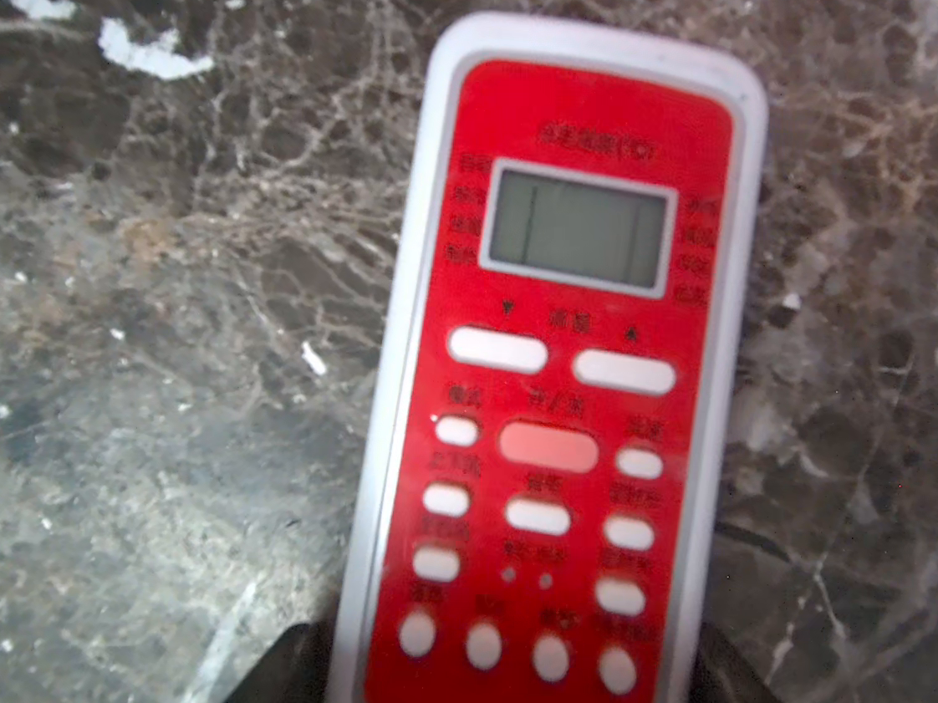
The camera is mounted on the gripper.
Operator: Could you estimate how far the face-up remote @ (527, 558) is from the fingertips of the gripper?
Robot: Roughly 0.024 m.
